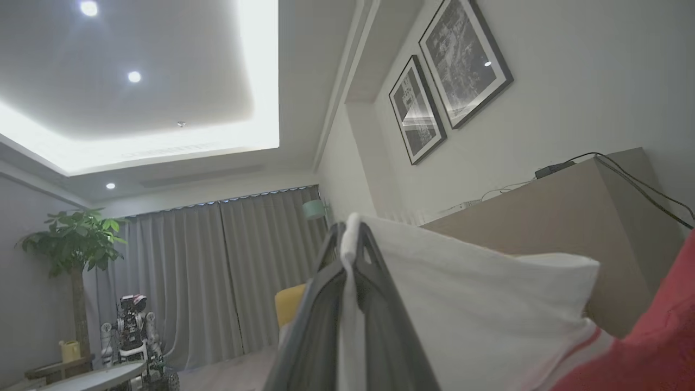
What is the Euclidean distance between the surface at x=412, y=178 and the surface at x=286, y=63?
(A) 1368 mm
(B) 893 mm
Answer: A
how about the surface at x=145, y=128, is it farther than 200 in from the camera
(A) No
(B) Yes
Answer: A
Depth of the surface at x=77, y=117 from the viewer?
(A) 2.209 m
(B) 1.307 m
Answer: A
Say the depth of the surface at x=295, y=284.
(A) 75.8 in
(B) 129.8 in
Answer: B
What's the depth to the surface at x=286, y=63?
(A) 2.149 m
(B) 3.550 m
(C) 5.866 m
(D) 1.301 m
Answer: A
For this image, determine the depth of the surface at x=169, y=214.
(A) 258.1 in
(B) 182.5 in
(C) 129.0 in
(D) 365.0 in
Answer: C
